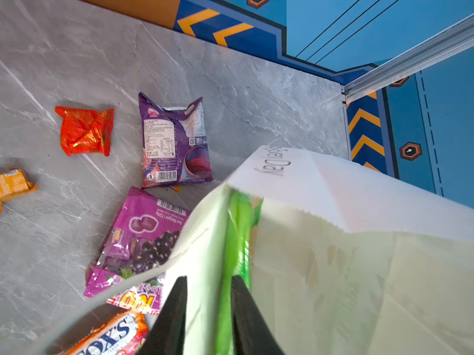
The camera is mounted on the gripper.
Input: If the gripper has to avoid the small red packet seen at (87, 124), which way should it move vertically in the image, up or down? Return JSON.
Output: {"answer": "down"}
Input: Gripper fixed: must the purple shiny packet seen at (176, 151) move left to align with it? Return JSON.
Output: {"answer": false}
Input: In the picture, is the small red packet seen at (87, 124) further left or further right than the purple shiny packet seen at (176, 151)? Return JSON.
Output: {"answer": "left"}
